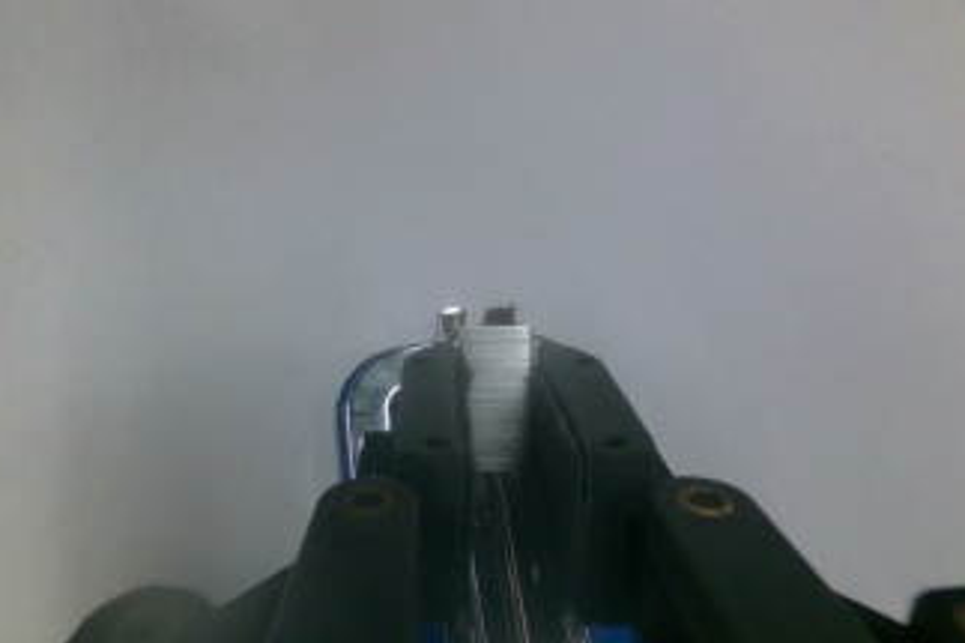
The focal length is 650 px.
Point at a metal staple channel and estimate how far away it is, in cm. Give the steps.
Location: (494, 396)
Edge pixels: (495, 327), (495, 471)
Size in the image = 471 - 327 = 144 px
True size ~ 2.1 cm
Distance from the camera = focal length * true size / size in the image = 650 * 2.1 / 144 = 9.5 cm
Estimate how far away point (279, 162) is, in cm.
17.5
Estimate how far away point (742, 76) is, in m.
0.193
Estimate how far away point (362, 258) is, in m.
0.165
